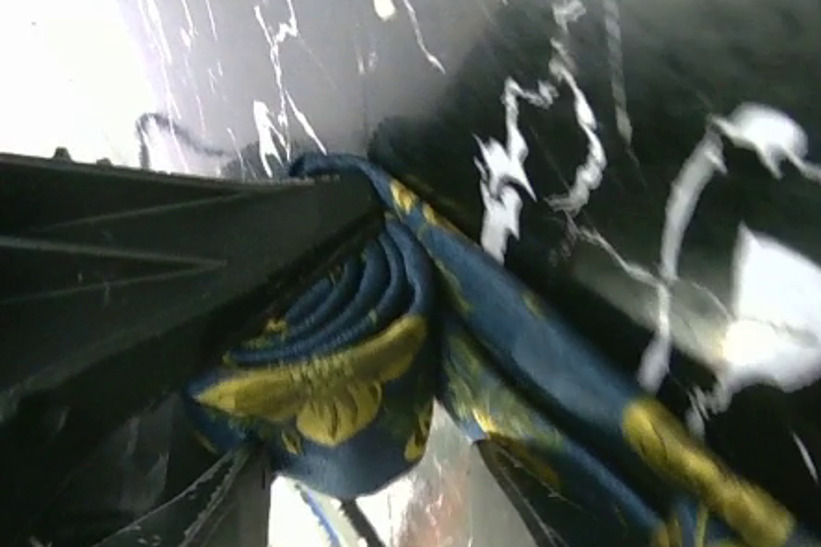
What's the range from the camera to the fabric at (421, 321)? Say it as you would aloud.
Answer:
Five inches
